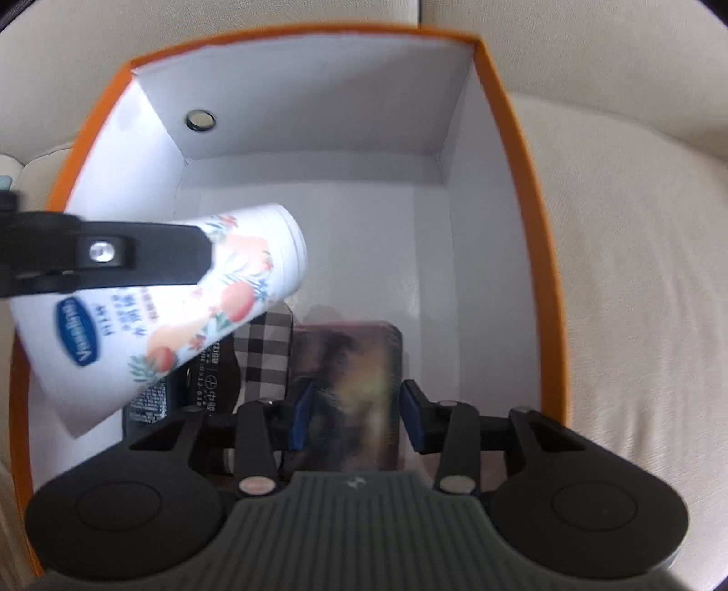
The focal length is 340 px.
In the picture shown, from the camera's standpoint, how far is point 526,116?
0.271 m

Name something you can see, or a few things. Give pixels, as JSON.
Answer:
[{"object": "dark picture tin", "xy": [351, 364]}, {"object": "box", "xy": [542, 273]}, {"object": "barcode", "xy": [149, 400]}]

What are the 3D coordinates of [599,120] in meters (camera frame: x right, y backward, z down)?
(0.264, -0.276, -0.220)

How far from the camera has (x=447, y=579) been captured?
0.035m

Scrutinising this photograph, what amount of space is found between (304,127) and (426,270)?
0.446 feet

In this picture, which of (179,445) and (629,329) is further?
(629,329)

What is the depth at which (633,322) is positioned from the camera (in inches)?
7.83

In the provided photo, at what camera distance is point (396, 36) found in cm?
14.5

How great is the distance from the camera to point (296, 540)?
0.043 metres

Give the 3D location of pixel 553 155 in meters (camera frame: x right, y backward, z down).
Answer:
(0.169, -0.252, -0.143)

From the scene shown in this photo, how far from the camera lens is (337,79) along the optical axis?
0.179m

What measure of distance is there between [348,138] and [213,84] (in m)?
0.108

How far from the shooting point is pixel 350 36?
0.477ft

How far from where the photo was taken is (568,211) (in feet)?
0.754

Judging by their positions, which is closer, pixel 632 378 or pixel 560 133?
pixel 632 378

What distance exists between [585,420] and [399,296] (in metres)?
0.149

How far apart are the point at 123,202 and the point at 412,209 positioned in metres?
0.197
